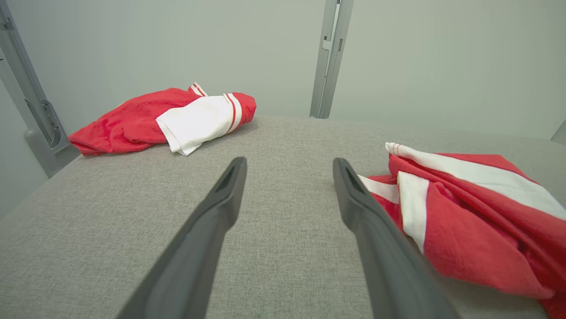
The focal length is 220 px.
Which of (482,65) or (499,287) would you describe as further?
(482,65)

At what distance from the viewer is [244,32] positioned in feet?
2.14

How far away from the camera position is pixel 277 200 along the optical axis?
0.810ft

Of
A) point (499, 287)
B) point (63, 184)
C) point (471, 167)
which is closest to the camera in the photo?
point (499, 287)

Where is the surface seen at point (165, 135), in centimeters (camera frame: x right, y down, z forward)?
(-17.9, -2.2, 32.3)

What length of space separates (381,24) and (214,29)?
1.646ft

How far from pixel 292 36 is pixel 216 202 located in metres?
0.69

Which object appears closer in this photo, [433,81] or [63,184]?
[63,184]

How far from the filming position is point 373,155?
1.118 ft

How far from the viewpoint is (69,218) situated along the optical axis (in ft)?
0.70

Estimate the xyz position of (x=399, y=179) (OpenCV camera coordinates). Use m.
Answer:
(0.117, 0.030, 0.217)

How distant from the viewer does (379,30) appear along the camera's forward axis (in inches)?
25.28

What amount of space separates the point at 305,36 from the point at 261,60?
0.15 meters

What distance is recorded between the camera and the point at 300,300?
16.8cm

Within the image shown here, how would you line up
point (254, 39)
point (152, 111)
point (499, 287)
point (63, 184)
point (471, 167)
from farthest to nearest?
1. point (254, 39)
2. point (152, 111)
3. point (63, 184)
4. point (471, 167)
5. point (499, 287)

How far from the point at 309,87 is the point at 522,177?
612 millimetres

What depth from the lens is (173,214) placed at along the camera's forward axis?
0.738 feet

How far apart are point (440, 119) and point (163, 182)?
909 millimetres

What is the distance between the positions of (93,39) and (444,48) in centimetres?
112.0

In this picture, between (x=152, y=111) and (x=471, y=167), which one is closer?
(x=471, y=167)

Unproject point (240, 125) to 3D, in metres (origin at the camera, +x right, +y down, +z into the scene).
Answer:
(-0.073, -0.042, 0.363)

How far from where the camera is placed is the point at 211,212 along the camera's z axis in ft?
0.24

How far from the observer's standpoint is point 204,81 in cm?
73.2
